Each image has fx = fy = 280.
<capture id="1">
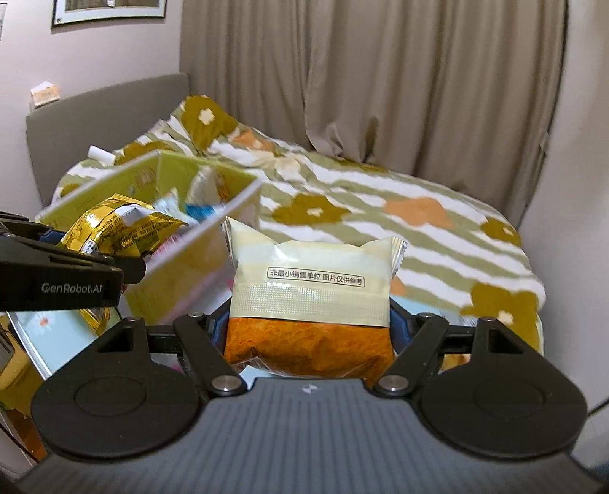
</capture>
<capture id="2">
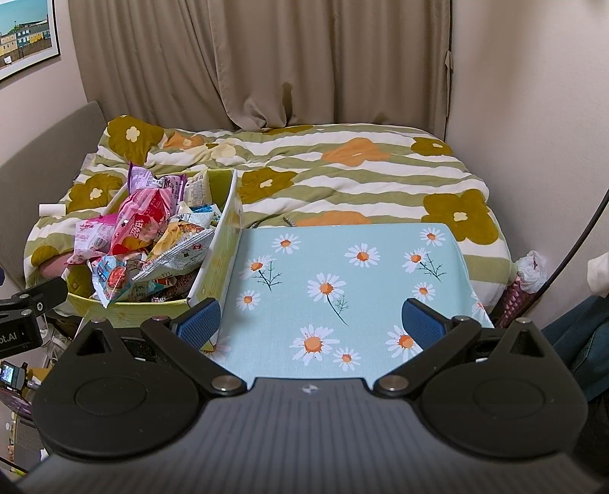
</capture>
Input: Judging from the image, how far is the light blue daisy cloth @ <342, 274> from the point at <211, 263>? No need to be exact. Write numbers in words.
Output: Twenty-two centimetres.
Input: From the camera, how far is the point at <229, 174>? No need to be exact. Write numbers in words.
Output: Fifty centimetres.
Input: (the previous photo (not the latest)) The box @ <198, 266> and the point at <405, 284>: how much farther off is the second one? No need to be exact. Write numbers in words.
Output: Thirty-seven centimetres.
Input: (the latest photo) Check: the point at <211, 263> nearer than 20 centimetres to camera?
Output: No.
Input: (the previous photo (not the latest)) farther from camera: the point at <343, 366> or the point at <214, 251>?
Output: The point at <214, 251>.
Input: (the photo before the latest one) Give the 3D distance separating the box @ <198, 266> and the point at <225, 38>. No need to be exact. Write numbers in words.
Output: One hundred fifty-seven centimetres.
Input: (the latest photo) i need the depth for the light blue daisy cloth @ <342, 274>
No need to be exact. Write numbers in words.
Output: Forty-seven centimetres.
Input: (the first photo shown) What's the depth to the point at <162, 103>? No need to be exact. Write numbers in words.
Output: One hundred thirty-six centimetres.
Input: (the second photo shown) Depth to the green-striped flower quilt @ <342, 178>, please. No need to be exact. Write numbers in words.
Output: One hundred centimetres.
